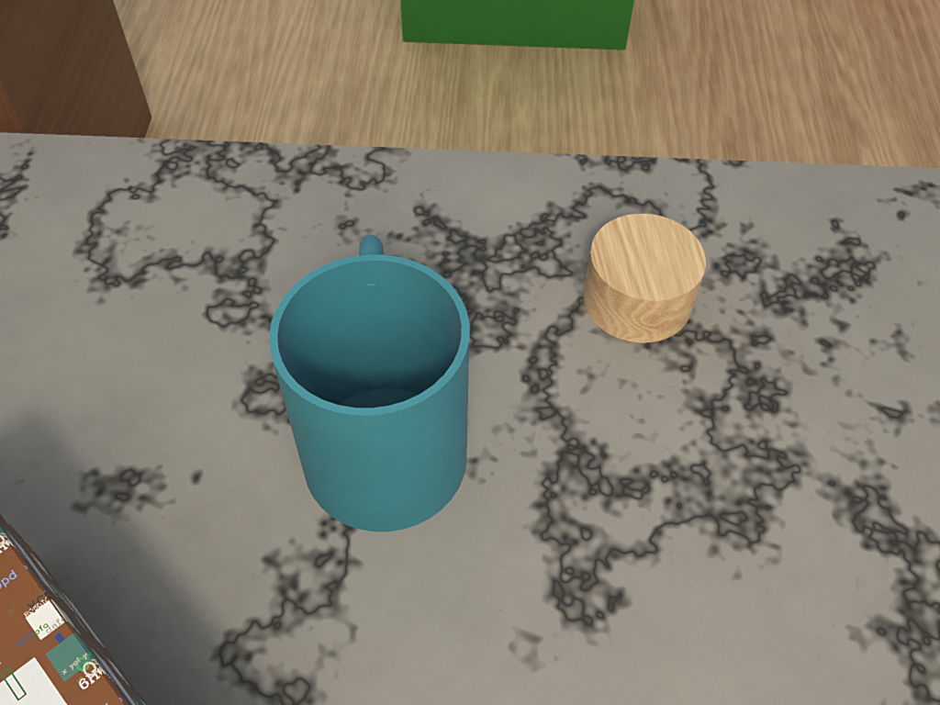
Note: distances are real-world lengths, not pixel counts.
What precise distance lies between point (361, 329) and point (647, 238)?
0.153 m

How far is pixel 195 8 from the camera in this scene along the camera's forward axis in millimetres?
1782

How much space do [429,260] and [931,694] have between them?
301 mm

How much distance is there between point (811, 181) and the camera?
539 mm

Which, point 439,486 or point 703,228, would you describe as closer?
point 439,486

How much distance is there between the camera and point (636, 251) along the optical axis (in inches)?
18.22

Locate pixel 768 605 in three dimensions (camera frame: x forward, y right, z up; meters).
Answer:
(0.396, 0.124, -0.105)

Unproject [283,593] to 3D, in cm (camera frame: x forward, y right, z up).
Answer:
(39.6, -7.8, -10.0)

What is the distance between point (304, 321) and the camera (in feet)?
1.250

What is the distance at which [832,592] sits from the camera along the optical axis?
0.399 meters

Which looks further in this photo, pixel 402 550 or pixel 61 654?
pixel 402 550

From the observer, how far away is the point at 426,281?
375 millimetres

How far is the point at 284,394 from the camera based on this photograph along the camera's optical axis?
1.171ft

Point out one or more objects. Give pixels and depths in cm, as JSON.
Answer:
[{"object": "mug", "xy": [375, 360], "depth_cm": 43.0}]

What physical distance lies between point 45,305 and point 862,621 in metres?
0.409

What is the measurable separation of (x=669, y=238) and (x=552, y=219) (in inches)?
2.99

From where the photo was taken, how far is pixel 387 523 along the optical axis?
0.406 meters
